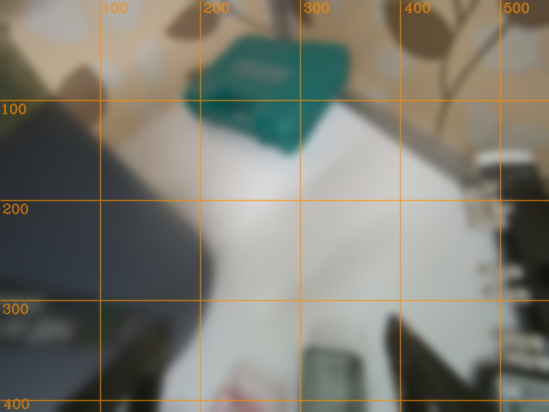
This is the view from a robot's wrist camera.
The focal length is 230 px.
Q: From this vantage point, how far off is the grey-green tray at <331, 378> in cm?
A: About 20.4 centimetres.
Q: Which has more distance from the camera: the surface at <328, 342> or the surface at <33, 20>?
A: I'd go with the surface at <33, 20>.
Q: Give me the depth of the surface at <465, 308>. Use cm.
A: 20.5 centimetres from the camera.
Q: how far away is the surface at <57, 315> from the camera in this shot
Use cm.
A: Maybe 12.4 centimetres.
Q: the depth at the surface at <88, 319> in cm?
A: Looks like 14.0 centimetres.
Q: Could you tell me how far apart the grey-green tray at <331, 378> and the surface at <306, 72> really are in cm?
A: I'd say 35.6 centimetres.
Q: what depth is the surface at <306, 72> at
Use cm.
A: I'd estimate 34.4 centimetres.
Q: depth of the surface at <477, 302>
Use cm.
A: That's 20.4 centimetres.
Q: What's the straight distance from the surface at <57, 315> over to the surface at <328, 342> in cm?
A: My estimate is 20.5 centimetres.
